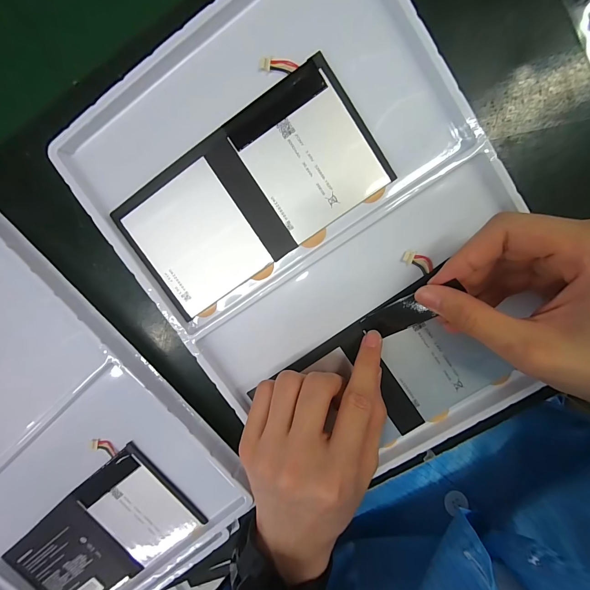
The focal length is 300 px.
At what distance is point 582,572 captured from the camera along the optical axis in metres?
0.15

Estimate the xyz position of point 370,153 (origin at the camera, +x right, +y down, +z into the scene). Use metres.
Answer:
(0.049, -0.091, 0.197)

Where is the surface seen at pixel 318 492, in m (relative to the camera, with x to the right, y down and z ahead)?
(0.012, 0.104, 0.160)

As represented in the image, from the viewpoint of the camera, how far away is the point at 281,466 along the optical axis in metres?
0.17

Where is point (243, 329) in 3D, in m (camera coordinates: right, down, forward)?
(-0.039, 0.026, 0.226)

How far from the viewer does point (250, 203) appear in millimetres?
206

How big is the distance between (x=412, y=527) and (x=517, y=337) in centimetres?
21.6

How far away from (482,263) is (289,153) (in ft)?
0.44

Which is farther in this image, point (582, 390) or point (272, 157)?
point (272, 157)

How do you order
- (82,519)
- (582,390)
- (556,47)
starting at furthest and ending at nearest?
1. (82,519)
2. (556,47)
3. (582,390)

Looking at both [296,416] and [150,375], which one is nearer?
[296,416]

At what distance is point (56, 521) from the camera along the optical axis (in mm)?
267

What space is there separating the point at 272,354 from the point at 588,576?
0.667 feet

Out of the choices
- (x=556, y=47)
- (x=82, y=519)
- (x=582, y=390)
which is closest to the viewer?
(x=582, y=390)

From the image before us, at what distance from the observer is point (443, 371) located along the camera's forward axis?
0.718 feet

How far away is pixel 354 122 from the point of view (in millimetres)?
195

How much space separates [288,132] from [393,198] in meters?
0.08

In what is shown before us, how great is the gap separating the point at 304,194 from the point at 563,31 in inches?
7.73

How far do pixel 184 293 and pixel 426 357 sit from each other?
0.18 m

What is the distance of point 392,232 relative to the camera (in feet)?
0.68

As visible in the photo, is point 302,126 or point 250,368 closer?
point 302,126

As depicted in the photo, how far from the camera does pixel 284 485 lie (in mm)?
164

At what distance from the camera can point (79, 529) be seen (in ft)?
0.87
